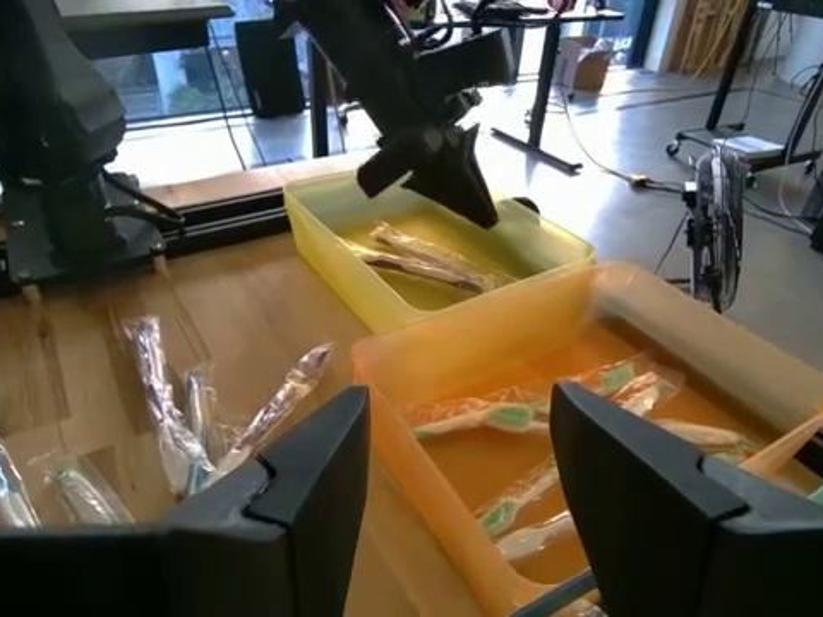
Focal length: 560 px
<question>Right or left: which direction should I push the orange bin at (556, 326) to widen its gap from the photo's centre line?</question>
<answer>right</answer>
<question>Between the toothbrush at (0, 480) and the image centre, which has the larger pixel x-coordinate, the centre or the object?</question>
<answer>the centre</answer>
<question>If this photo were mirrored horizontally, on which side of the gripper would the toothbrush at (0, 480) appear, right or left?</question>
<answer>right</answer>
